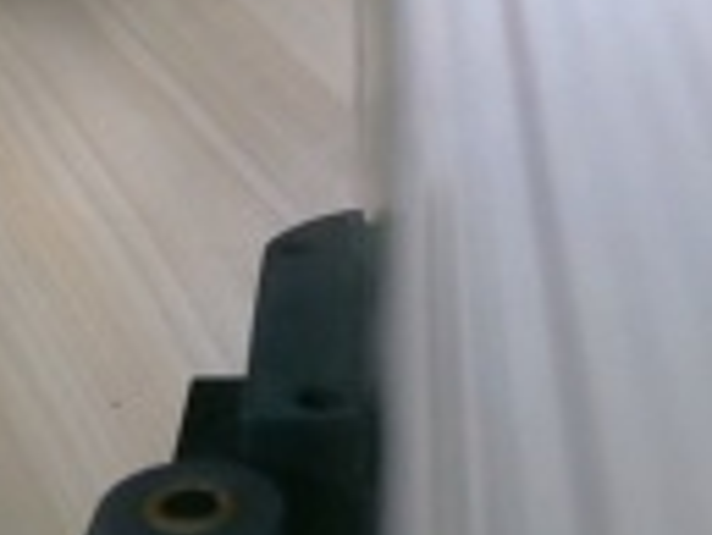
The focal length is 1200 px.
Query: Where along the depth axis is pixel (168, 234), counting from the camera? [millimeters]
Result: 224 mm.
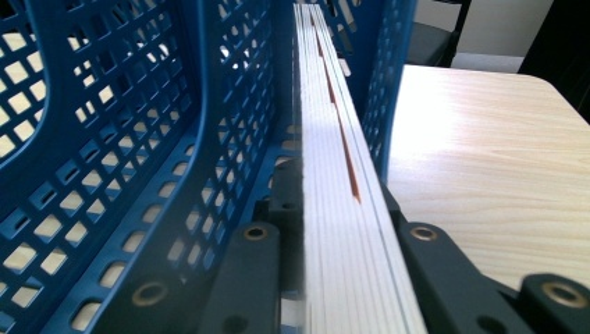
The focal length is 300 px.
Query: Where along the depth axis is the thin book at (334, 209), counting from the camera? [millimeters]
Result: 71 mm.
